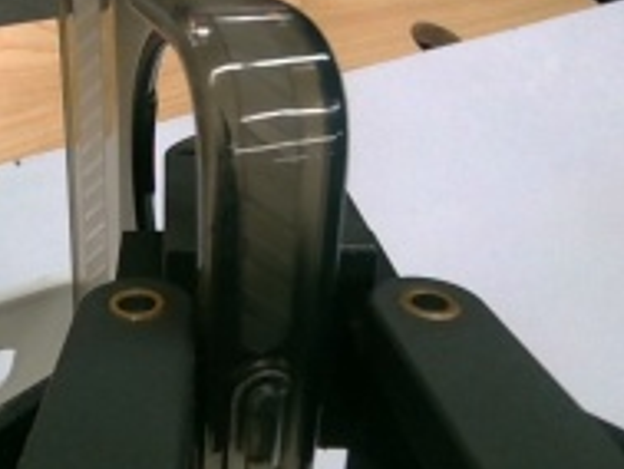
How much is the distance from the surface at [404, 206] to the surface at [288, 47]? Round it. Roughly 31 cm.
Is the surface at [249, 341] located more distant from the camera compared to the surface at [404, 206]? Write 1 for yes and 0 for no. 0
distance from camera to the surface at [602, 189]? Round it. Roughly 46 cm.
I'd like the distance from the camera to the surface at [490, 282]. Round it. About 37 cm.
What's the camera depth reading for the surface at [288, 47]? Round it. 7 cm, roughly.
